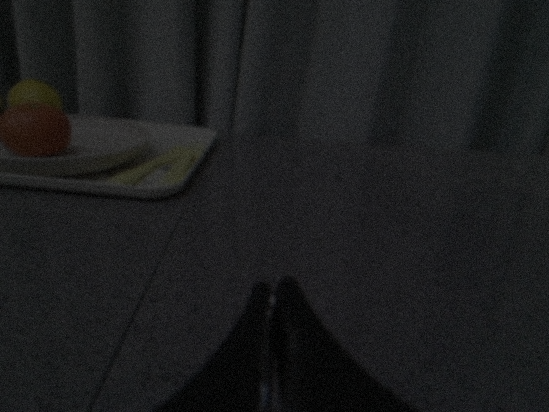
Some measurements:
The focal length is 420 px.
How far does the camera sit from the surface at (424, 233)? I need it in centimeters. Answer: 40.2 cm
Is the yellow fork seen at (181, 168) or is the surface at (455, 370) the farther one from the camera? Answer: the yellow fork seen at (181, 168)
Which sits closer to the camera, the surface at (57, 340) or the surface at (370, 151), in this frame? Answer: the surface at (57, 340)
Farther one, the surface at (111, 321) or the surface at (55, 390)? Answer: the surface at (111, 321)
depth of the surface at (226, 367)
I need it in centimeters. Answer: 7.3 cm
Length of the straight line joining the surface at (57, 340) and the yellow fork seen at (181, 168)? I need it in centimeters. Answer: 26.7 cm
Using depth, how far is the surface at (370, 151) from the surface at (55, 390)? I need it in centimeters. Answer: 55.5 cm
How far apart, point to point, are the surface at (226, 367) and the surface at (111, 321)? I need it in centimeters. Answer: 20.4 cm
